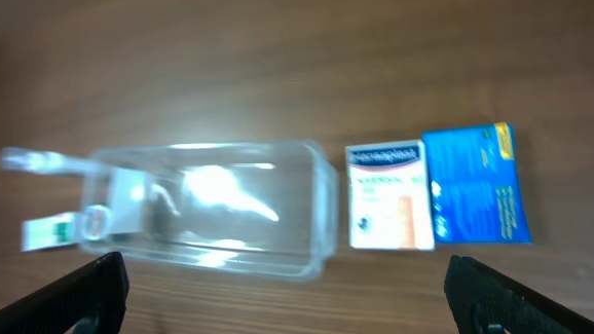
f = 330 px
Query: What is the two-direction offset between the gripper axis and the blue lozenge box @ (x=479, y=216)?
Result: right: 17.3 cm, down: 11.8 cm
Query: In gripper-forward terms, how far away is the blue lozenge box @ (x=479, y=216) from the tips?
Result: approximately 18.8 cm
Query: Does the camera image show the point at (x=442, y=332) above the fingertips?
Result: no
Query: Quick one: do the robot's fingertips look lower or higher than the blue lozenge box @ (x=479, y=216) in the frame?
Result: lower
